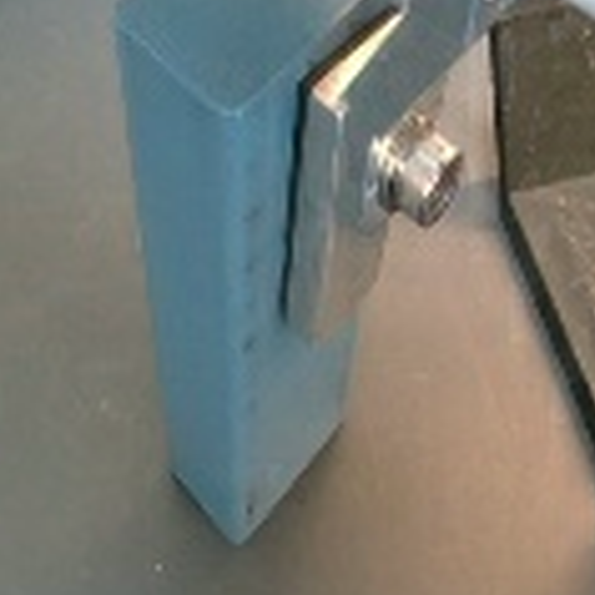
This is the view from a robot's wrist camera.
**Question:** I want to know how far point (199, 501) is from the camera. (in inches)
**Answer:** Estimated at 7.4 in.

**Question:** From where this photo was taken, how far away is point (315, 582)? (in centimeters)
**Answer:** Estimated at 18.0 cm.

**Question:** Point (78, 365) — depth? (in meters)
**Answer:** The camera is 0.210 m from point (78, 365).

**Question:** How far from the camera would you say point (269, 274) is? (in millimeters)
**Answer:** 143 mm or so.

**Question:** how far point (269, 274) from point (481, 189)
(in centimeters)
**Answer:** My estimate is 11.8 cm.

